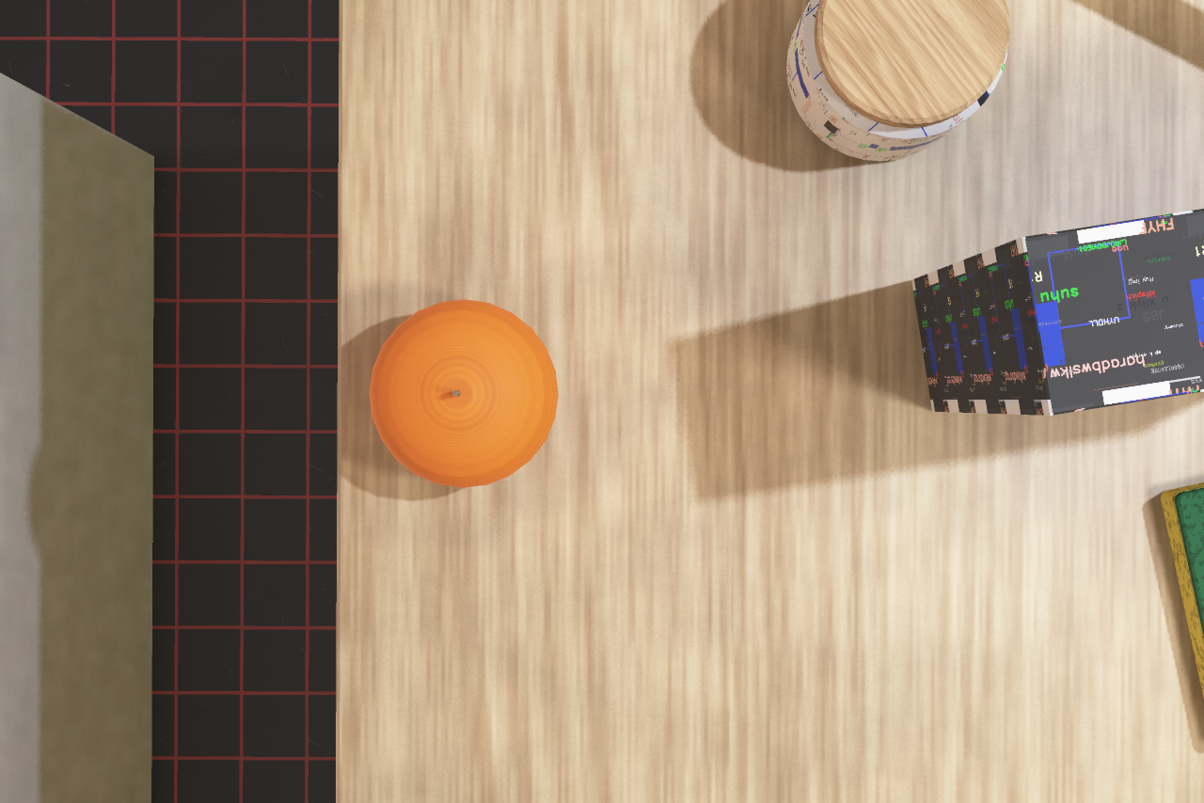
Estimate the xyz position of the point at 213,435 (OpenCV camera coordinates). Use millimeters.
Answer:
(-331, 29, 1568)

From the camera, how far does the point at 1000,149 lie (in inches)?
32.97

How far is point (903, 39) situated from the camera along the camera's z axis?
2.428ft

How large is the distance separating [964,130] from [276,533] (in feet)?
2.908

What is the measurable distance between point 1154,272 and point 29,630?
861 mm

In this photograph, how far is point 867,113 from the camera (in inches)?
29.29

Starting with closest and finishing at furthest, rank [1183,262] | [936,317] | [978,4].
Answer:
[1183,262] → [978,4] → [936,317]

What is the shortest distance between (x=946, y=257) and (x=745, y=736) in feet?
0.777

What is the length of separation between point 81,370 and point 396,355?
0.649m

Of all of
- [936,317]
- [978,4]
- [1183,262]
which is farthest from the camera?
[936,317]

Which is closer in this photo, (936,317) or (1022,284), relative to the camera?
(1022,284)

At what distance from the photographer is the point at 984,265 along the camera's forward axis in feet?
2.234

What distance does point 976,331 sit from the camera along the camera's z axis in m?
0.713

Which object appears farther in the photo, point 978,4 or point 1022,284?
point 978,4

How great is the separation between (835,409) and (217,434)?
33.46 inches

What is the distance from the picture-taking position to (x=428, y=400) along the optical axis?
764 millimetres

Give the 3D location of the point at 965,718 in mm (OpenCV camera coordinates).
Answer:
(166, 145, 838)

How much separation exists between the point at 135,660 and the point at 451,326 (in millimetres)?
844

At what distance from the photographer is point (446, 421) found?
2.506 ft

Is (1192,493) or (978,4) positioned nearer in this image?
(978,4)

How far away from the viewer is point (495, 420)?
2.512ft

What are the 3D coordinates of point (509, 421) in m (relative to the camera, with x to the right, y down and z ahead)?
(-0.039, 0.008, 0.768)

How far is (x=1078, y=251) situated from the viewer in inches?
24.25
